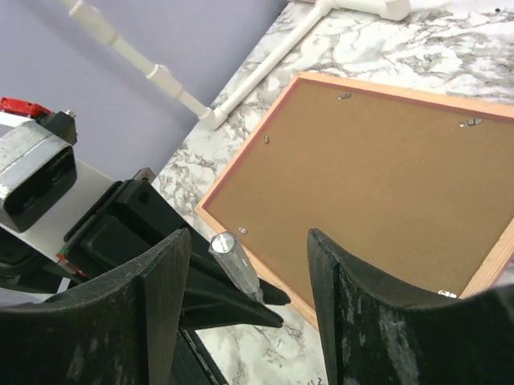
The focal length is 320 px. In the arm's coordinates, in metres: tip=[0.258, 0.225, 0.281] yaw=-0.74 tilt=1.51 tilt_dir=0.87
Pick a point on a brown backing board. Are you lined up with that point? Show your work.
Brown backing board: at (377, 168)
Spot straight below the gripper: (247, 235)
Offset right in the image ≈ 0.035 m
Offset up in the image ≈ 0.204 m
Image right, in the arm's axes = (cos(yaw), sin(yaw)) = (cos(-0.74), sin(-0.74)) = (0.738, -0.674)
Image up, in the arm's axes = (-sin(yaw), cos(yaw)) = (0.674, 0.738)
Move = offset right × image right + offset up × image up = 0.035 × (0.738, -0.674) + 0.204 × (0.674, 0.738) = (0.163, 0.127) m
Target = tip + move = (0.258, 0.225) + (0.163, 0.127) = (0.421, 0.352) m
Distance to move = √(0.163² + 0.127²) = 0.207 m
Lined up (within 0.02 m)? 0.207 ≥ 0.02, so no
